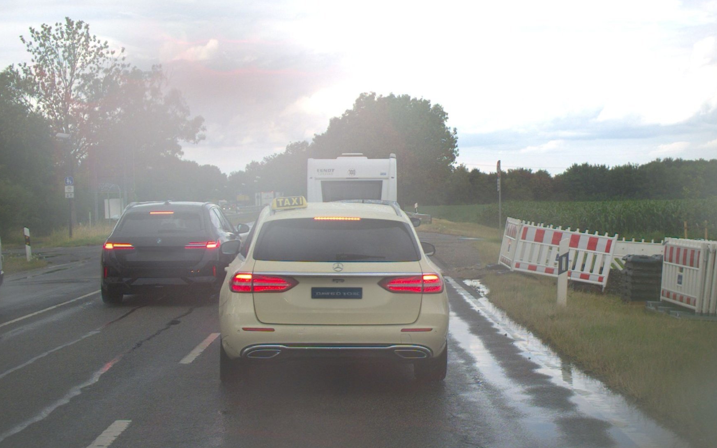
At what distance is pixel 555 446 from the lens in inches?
338

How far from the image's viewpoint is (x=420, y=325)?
10.5 metres

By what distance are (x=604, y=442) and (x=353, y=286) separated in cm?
243

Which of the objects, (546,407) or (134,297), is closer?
(546,407)

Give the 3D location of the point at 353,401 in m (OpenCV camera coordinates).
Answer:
(-0.04, 1.31, 10.43)

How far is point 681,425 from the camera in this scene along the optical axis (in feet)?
30.3

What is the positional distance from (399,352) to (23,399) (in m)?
2.96

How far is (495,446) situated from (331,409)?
1983 mm

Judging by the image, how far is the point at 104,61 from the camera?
255ft

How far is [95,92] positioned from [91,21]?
401 cm

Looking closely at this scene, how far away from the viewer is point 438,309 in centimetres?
1048

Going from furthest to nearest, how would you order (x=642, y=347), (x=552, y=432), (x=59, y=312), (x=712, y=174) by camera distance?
(x=712, y=174) > (x=59, y=312) > (x=642, y=347) > (x=552, y=432)

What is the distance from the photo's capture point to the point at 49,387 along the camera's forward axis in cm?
1122

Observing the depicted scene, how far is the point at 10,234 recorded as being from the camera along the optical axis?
2016cm

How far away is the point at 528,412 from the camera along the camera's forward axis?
999cm

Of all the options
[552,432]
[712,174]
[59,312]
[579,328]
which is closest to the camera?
[552,432]

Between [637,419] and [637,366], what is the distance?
1.83m

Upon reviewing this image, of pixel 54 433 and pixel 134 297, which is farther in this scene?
pixel 134 297

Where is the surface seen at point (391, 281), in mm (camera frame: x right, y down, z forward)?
(243, 423, 10436)

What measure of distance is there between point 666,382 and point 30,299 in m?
13.1

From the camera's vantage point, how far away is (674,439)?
28.7ft

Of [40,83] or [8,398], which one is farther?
[40,83]

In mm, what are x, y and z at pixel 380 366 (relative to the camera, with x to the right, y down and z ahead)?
(160, 1046, 10429)
